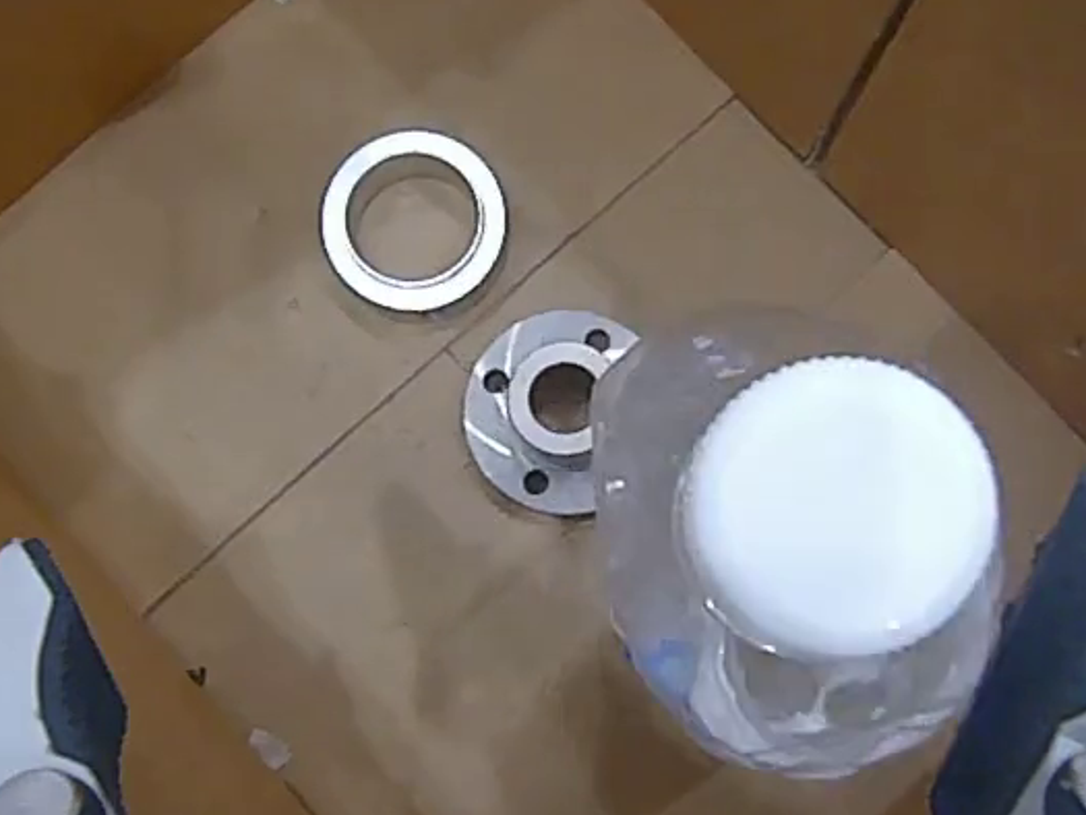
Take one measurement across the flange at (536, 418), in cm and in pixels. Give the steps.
Real size ≈ 5.4 cm
Opposite edges: (515, 503), (565, 310)
Size in the image = √((565 − 515)² + (503 − 310)²) = 199 px
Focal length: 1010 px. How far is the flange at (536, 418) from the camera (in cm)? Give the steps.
Distance from the camera = focal length × real size ÷ size in the image = 1010 × 5.4 ÷ 199 = 27.4 cm
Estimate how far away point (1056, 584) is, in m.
0.094
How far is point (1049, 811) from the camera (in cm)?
7.8
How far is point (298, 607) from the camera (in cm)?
27.4
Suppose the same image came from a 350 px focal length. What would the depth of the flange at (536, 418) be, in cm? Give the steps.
Distance from the camera = focal length × real size ÷ size in the image = 350 × 5.4 ÷ 199 = 9.5 cm
